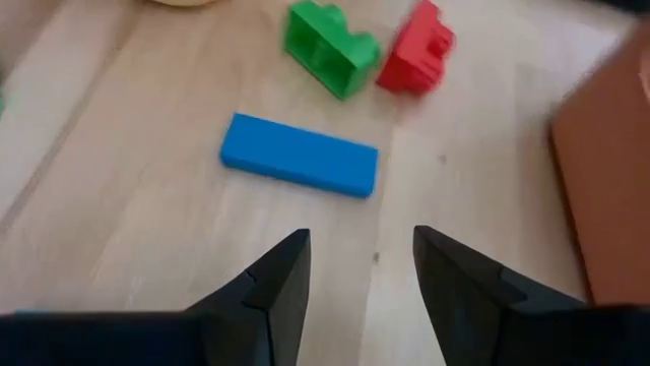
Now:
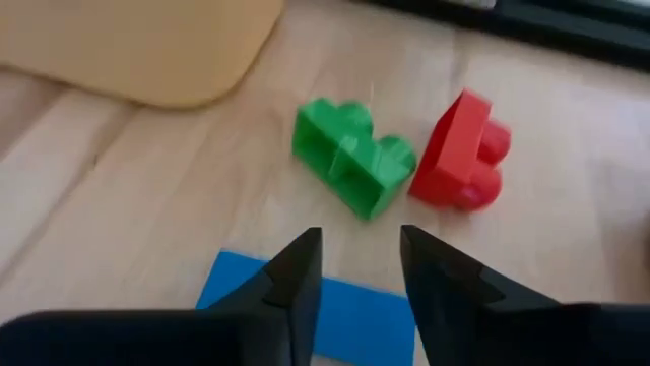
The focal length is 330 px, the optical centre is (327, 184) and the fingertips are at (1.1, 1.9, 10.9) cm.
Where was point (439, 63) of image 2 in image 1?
out of view
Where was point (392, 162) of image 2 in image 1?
[362, 49]
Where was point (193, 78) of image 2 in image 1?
out of view
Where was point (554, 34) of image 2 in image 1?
out of view
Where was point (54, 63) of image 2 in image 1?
out of view
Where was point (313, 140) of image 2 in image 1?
[299, 37]
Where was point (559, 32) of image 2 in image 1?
out of view
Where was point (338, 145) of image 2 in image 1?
[321, 36]
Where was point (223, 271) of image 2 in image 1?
[239, 132]
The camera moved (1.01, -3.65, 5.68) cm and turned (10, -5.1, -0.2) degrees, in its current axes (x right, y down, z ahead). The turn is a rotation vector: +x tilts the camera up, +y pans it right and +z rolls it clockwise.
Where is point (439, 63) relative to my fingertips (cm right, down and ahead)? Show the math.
Match in image 1: out of view, so can't triangulate
Depth by eye ≈ 25.1 cm
Right of the camera = (x - centre x) × depth / focal length = (439 - 327) × 25.1 / 330 = 8.5 cm
Down from the camera = (y - centre y) × depth / focal length = (63 - 184) × 25.1 / 330 = -9.2 cm
Offset = (right, down, depth) - fingertips = (8.5, -9.2, 25.1) - (1.1, 1.9, 10.9) = (7.4, -11.1, 14.2) cm
Between the fingers? no
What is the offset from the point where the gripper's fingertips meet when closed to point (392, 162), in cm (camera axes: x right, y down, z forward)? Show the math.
Match in image 1: (362, 49)
Lens distortion: small
Without the rotation = (362, 49) rotated by (-10, 5.1, 0.2) degrees = (390, 111)
Disparity in y = 111 - 162 = -51 px
Pixels from centre = 111 - 184 = -73 px
Depth = (focal length × move down - pixels from centre × move ahead) / disparity = (330 × (-3.65) - (-73) × 5.68) / (-51) = (-1204.5 - (-414.64)) / (-51) = -789.86 / (-51) = 15.5 cm
Right of the camera = (x - centre x) × depth / focal length = (392 - 327) × 15.5 / 330 = 3.1 cm
Down from the camera = (y - centre y) × depth / focal length = (162 - 184) × 15.5 / 330 = -1.0 cm
Offset = (right, down, depth) - fingertips = (3.1, -1.0, 15.5) - (1.1, 1.9, 10.9) = (2.0, -2.9, 4.6) cm
Between the fingers? no
